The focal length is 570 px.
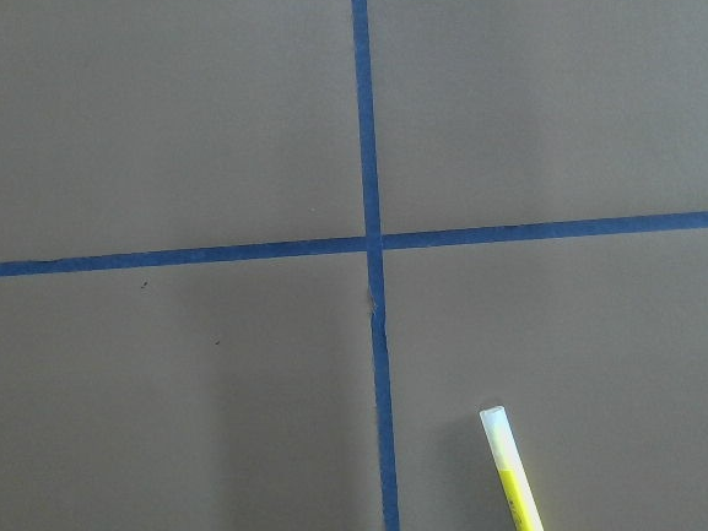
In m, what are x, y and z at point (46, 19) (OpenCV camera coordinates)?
(-0.219, -0.176, 0.397)

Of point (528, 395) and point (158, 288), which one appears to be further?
point (158, 288)

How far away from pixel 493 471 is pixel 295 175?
23.2 centimetres

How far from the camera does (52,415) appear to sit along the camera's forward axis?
394 millimetres

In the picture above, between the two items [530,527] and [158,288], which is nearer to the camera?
[530,527]

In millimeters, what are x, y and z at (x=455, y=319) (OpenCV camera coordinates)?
(66, 35, 369)

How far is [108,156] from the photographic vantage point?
0.392 metres

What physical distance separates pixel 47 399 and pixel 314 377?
18.9 centimetres

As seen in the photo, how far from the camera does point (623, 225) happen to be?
1.181 feet

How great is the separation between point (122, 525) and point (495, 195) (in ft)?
1.099

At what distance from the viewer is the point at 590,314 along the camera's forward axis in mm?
361

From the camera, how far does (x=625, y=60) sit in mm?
361

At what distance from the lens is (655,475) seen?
1.170ft

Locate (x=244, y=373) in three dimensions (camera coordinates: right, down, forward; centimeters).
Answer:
(-7.3, 7.2, 38.1)

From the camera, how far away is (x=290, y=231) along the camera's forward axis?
38.0 cm

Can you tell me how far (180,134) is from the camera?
38.7 centimetres

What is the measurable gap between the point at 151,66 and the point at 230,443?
0.865 feet

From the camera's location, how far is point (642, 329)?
1.175 ft

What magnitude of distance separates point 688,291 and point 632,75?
141mm

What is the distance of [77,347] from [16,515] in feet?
0.413
